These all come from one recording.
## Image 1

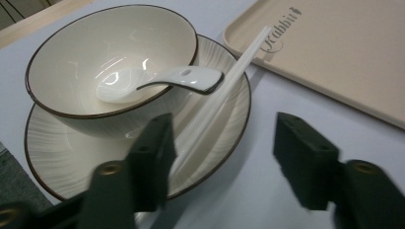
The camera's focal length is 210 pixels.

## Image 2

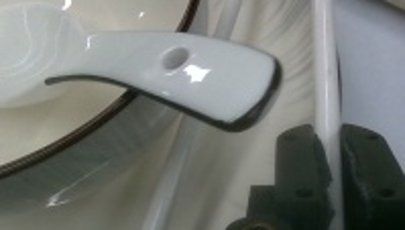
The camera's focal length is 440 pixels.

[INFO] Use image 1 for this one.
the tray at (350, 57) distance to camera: 23.1 cm
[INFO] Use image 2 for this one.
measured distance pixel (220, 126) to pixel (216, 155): 8.2 cm
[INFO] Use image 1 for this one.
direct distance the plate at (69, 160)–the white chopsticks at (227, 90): 14.1 cm
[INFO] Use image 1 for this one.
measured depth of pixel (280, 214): 14.8 cm
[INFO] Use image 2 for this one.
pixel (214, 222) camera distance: 14.8 cm
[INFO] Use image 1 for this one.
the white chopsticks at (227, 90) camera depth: 18.7 cm
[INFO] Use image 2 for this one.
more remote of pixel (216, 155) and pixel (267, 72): Pixel (216, 155)
